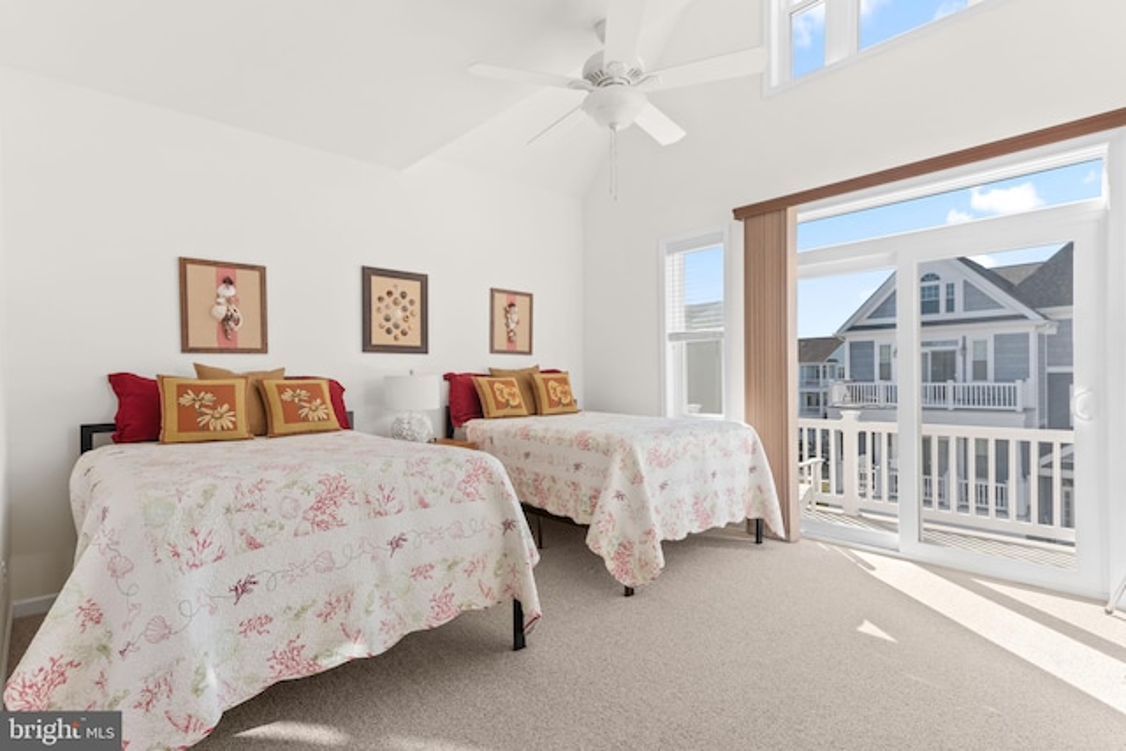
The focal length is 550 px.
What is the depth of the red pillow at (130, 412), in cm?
278.6
